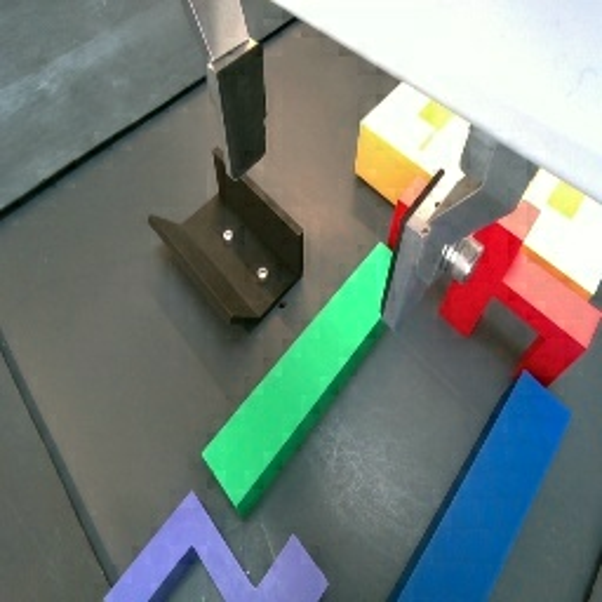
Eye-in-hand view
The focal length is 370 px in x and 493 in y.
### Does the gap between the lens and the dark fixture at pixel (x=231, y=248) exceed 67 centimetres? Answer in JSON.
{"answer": false}

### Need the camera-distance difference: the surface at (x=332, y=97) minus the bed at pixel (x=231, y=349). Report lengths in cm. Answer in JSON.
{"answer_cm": null}

